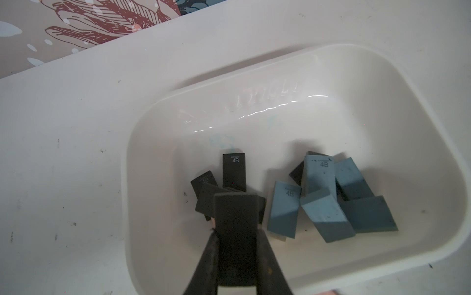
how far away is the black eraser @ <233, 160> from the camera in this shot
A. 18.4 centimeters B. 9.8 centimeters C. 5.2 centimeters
A
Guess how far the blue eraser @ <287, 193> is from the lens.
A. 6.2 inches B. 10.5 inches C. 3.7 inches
A
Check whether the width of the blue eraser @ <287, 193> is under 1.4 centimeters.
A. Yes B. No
B
